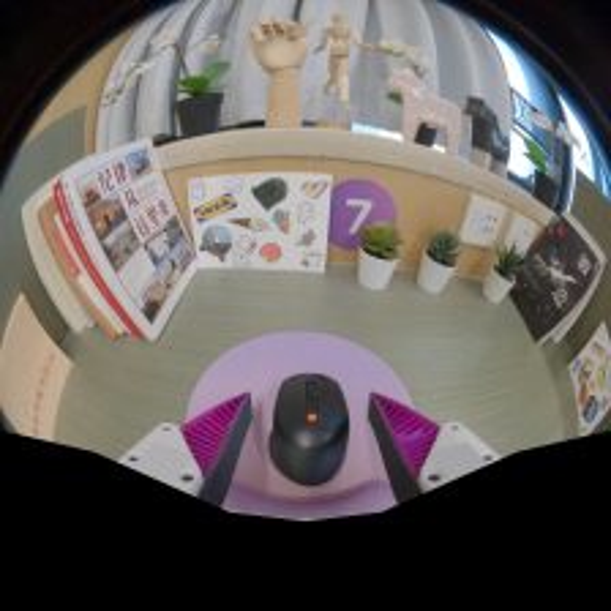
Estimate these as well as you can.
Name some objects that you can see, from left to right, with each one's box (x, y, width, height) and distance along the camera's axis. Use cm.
round purple mouse pad: [185, 333, 227, 166], 25.0 cm
black computer mouse: [270, 374, 79, 112], 15.4 cm
round purple mouse pad: [330, 180, 68, 71], 32.0 cm
potted succulent: [357, 221, 47, 68], 30.7 cm
potted succulent: [417, 232, 44, 63], 32.2 cm
white wall socket: [461, 194, 44, 54], 29.8 cm
potted succulent: [483, 243, 41, 60], 30.8 cm

